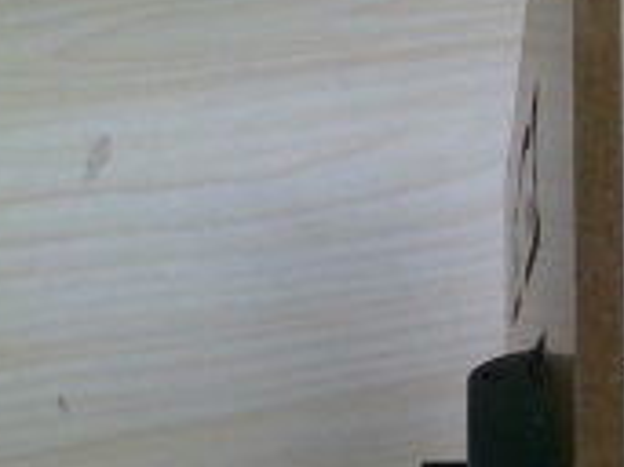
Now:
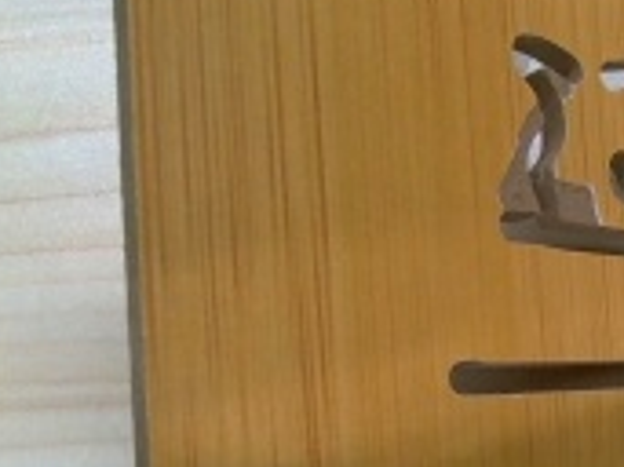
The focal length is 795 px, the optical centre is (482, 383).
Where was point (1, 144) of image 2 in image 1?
out of view
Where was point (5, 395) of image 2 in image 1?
out of view
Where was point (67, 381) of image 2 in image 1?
out of view
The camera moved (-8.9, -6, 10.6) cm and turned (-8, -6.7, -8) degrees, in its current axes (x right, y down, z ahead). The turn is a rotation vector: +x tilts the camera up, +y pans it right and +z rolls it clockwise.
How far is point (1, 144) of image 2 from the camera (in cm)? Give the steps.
Match in image 1: out of view, so can't triangulate
Depth by eye ≈ 14.6 cm
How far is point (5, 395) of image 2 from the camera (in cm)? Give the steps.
Match in image 1: out of view, so can't triangulate
Depth by eye ≈ 14.4 cm
